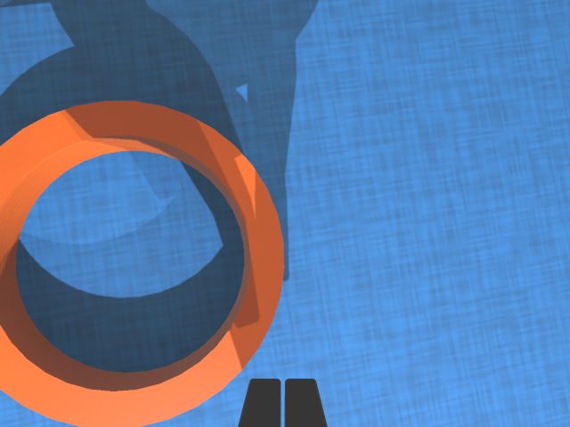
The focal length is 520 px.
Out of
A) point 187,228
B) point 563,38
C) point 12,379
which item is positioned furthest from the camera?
point 563,38

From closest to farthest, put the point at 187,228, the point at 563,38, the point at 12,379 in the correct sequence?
the point at 12,379, the point at 187,228, the point at 563,38

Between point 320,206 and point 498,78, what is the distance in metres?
0.089

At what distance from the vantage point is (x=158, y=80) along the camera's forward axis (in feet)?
0.603

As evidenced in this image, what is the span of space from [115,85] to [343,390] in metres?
0.135

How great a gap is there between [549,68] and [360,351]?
0.443 feet

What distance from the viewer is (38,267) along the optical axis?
173 millimetres

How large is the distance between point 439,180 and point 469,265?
0.034 m

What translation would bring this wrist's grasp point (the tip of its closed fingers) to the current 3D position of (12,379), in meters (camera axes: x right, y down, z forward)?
(-0.077, -0.007, 0.009)

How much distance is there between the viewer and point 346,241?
0.622ft

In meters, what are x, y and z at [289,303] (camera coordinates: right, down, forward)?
(0.002, 0.032, 0.185)

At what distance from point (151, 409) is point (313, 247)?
76mm

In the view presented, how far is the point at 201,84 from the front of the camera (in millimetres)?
186

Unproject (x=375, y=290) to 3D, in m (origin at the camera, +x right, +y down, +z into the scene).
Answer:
(0.033, 0.028, 0.190)

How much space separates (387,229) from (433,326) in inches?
1.56

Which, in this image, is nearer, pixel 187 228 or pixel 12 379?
pixel 12 379

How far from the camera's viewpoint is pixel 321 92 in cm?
19.3

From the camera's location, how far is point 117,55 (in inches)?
7.18

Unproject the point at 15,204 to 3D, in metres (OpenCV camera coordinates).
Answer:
(-0.083, -0.003, 0.160)

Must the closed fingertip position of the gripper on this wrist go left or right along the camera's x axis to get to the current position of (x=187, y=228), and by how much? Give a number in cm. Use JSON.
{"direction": "left", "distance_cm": 3.4}

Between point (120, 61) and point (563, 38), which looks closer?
point (120, 61)

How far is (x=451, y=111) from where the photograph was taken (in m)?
0.200

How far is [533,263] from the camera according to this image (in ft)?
0.657

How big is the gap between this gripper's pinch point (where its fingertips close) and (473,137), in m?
0.128

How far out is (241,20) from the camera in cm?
19.0

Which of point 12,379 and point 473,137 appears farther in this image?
point 473,137
